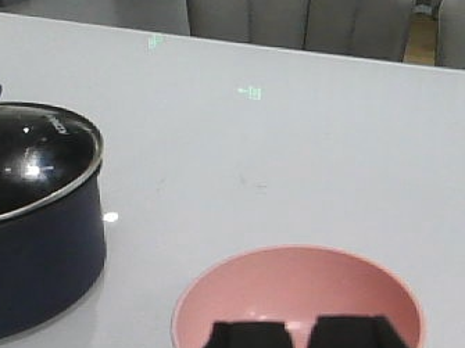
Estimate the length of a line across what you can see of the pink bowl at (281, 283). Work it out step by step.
Actual span ≈ 13.4 cm
Opposite edges: (176, 310), (417, 303)
Apparent span = sqrt((417 - 176)^2 + (310 - 303)^2) = 241 px
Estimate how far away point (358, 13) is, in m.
1.388
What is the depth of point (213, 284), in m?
0.405
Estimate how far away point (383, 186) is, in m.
0.622
